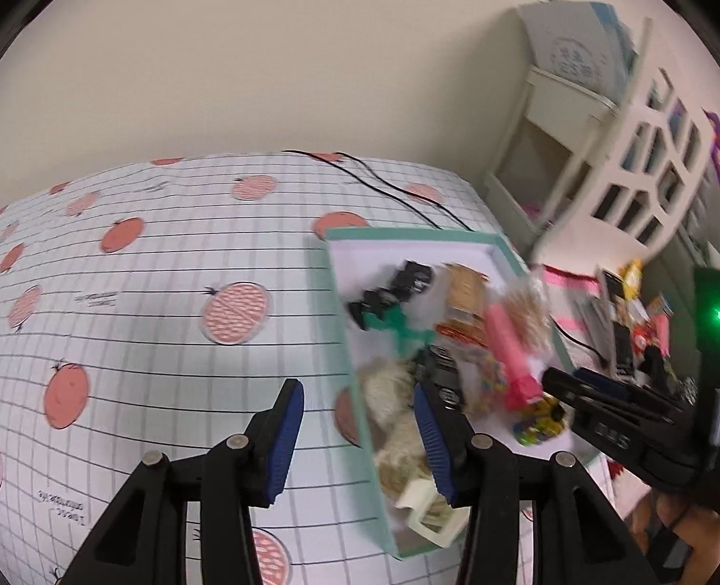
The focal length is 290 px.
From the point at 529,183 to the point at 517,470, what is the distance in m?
0.73

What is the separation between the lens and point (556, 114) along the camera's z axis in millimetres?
350

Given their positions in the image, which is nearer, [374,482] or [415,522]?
[415,522]

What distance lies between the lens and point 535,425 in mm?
192

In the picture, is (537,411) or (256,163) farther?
(256,163)

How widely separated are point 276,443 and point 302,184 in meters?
0.39

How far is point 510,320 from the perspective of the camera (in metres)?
0.26

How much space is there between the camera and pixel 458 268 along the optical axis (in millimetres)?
294

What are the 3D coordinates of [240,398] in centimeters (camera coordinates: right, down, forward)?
(-9.0, 7.9, 19.9)

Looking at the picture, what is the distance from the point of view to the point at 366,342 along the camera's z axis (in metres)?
0.25

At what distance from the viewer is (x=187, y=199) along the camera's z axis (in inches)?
13.36

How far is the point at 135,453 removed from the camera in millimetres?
147

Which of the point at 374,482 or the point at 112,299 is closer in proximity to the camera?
the point at 374,482

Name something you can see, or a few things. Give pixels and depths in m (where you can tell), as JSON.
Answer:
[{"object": "pink hair roller", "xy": [506, 351], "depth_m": 0.242}, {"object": "green-rimmed white tray", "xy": [346, 327]}]

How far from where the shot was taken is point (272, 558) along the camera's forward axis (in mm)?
128

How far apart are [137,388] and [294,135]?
18.48 inches

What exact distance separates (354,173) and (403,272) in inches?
9.92

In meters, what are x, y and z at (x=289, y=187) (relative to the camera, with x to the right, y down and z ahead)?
(-0.099, -0.148, 0.387)
